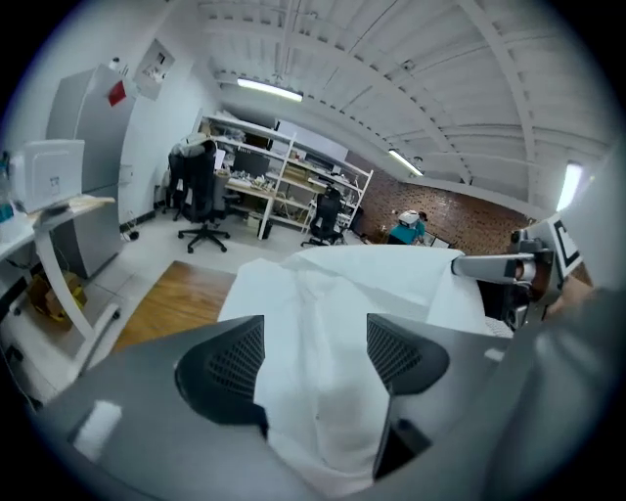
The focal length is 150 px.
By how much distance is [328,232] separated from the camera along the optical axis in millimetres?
1951

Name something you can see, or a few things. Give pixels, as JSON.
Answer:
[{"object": "pillow", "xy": [319, 323]}]
